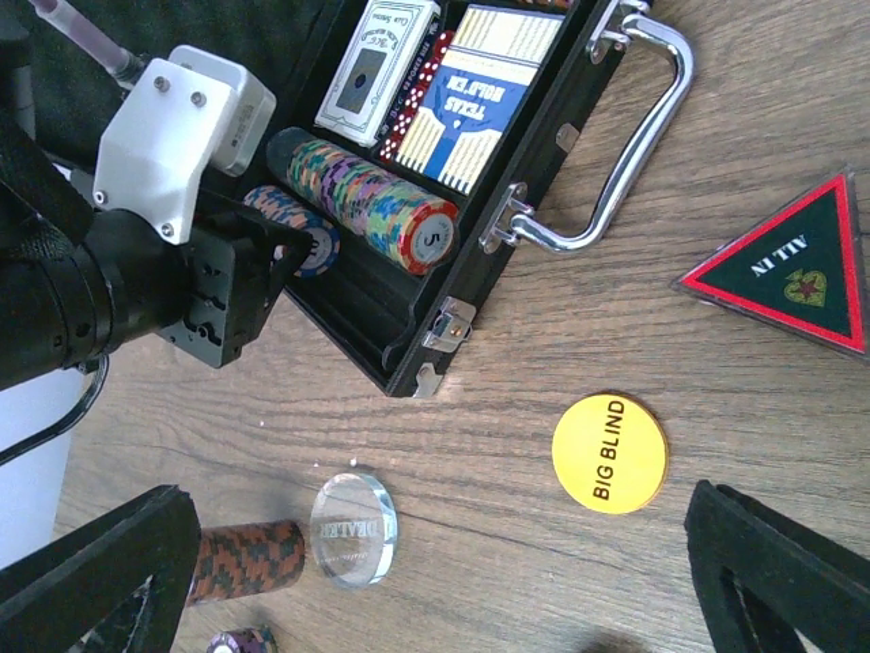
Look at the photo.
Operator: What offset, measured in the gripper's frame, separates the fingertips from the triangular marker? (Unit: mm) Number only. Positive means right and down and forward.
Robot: (120, -11, 100)
